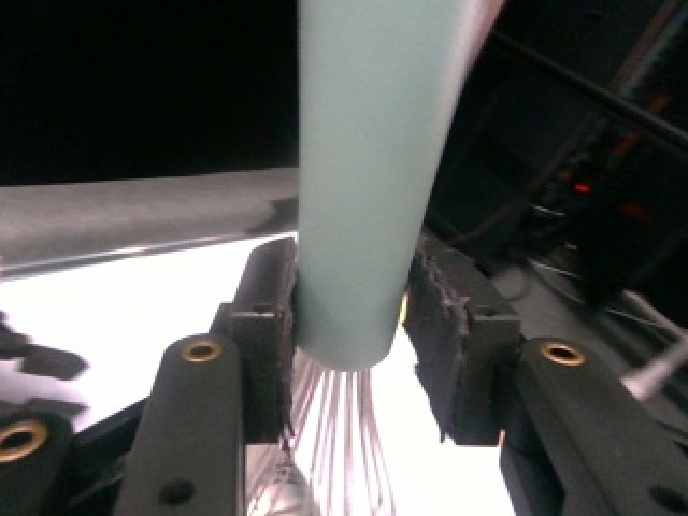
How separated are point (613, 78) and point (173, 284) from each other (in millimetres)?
1232

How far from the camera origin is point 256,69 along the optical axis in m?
1.242

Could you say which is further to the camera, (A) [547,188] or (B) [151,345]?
(A) [547,188]

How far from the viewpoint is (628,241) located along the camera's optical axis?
1.589 m

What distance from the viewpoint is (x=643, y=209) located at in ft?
5.253

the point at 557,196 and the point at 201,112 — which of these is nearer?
the point at 201,112

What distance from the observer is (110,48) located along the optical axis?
0.989 meters

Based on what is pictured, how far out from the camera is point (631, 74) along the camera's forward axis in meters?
1.196

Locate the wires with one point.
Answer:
[336, 441]

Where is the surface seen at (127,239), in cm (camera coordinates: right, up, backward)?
(-56.7, 4.8, -118.3)

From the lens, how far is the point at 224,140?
134.1 cm

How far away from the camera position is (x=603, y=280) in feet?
5.337

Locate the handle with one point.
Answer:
(368, 194)

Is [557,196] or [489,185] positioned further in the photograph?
[557,196]

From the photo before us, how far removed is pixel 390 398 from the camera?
1.437 feet

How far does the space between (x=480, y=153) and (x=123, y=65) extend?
42.02 inches

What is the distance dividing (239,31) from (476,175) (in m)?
0.855

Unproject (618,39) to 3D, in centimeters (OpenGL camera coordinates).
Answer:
(68.4, 54.8, -122.2)

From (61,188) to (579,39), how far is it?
1.461 meters
